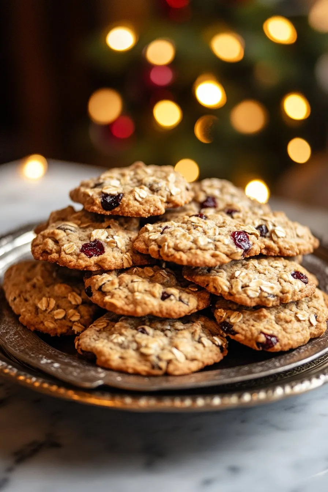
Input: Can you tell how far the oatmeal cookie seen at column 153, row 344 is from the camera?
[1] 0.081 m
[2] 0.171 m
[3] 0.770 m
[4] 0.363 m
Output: 4
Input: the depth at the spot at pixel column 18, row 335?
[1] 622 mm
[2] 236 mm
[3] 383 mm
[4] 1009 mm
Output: 3
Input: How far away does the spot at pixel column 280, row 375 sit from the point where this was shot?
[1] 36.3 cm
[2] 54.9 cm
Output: 1
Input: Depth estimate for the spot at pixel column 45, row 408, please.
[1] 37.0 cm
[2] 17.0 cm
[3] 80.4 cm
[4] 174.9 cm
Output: 1
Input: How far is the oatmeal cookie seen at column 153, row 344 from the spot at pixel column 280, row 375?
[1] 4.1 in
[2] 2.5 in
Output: 2
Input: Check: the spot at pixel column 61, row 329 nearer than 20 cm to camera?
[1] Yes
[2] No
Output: 2
